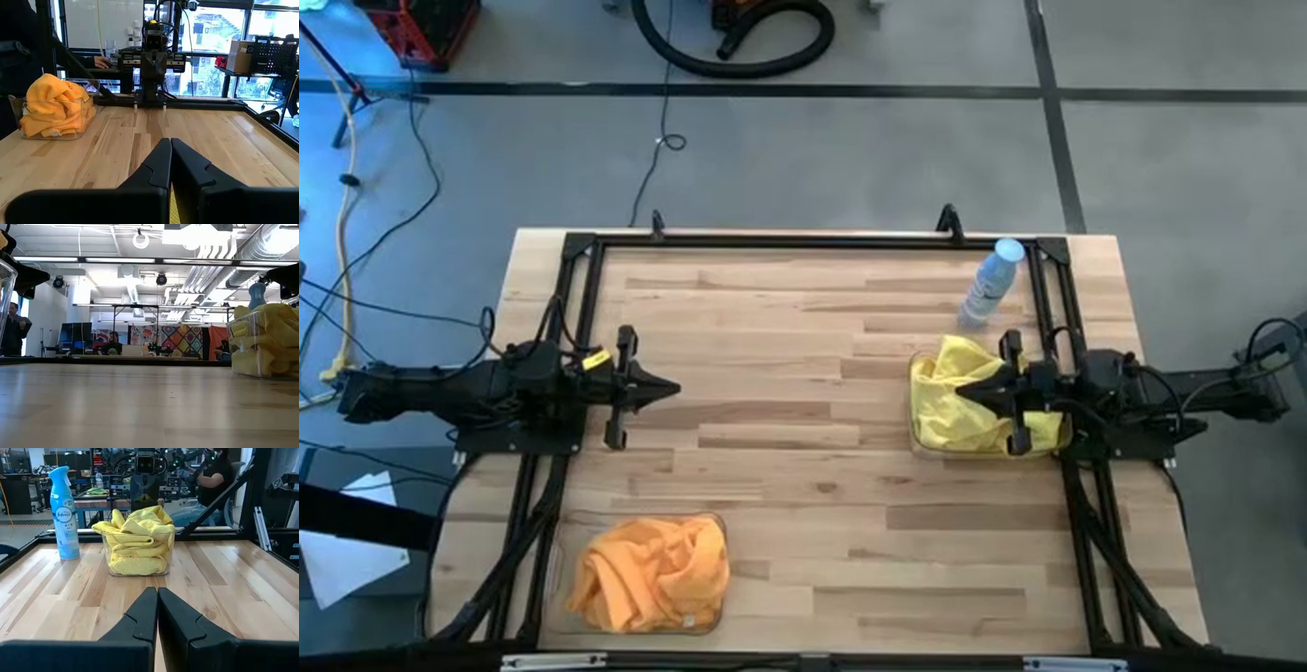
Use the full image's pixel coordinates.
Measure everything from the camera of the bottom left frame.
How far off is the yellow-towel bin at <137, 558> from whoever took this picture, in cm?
49.4cm

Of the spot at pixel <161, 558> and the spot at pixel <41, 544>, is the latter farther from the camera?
yes

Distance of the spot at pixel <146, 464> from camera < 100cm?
yes

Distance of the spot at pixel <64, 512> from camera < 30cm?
no

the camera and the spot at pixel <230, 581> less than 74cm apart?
yes

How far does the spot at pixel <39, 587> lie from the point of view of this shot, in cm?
47.1cm

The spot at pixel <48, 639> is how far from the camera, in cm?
32.6cm

